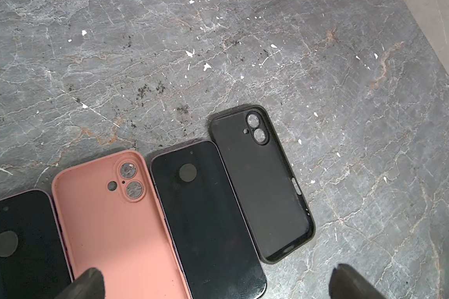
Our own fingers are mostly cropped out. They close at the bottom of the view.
How far do the arm's fingertips sit from the phone case at pixel 116,236 (centimeters)? Leave out the unit.
Answer: 15.2
